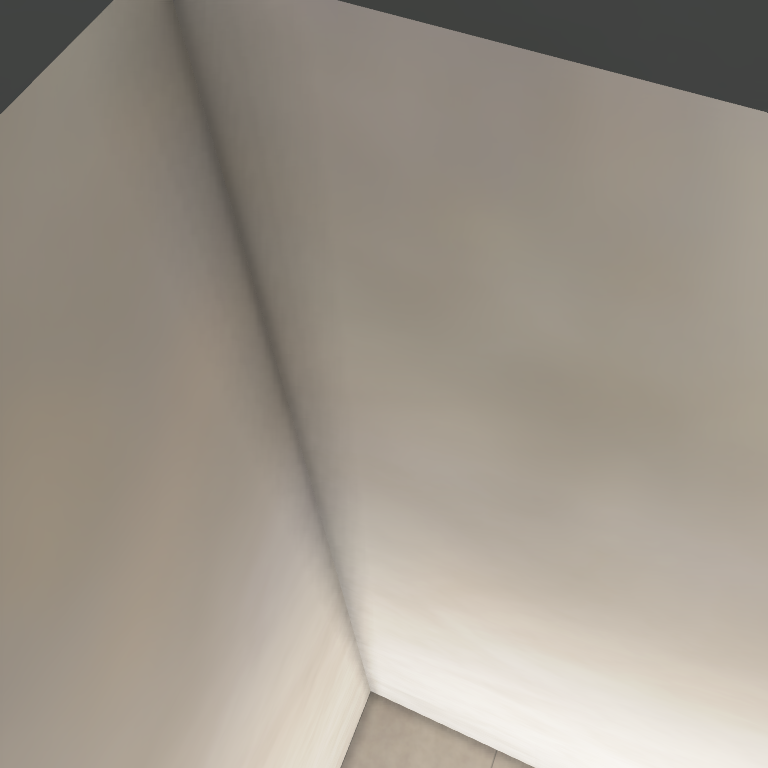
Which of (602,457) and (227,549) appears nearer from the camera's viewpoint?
(602,457)

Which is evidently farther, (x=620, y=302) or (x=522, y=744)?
(x=522, y=744)

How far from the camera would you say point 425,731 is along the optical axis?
2497 mm

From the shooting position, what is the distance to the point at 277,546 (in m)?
0.515

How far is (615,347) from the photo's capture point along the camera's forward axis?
243 mm

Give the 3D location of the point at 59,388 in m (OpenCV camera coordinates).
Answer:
(-0.098, 0.001, 0.206)

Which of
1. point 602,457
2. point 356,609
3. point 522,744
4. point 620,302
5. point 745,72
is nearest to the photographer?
point 745,72

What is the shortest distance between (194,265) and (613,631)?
1.523ft

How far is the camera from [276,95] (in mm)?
207

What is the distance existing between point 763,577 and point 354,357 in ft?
0.793

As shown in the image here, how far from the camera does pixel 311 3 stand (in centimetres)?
17.5

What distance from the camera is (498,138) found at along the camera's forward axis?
187 mm

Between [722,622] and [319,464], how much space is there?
0.940ft

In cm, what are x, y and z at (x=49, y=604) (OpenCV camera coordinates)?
(-12.0, 7.9, 24.3)

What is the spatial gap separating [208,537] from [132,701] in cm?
8.9

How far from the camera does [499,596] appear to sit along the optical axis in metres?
0.605

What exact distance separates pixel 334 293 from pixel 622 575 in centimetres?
27.9

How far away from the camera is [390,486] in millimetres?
472

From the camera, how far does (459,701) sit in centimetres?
153.9

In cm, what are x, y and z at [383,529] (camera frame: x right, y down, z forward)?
(0.0, 12.3, 57.4)

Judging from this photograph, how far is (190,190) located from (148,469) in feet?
0.375

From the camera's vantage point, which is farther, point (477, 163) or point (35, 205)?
point (477, 163)

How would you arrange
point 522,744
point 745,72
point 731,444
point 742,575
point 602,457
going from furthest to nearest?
point 522,744 > point 742,575 > point 602,457 > point 731,444 > point 745,72
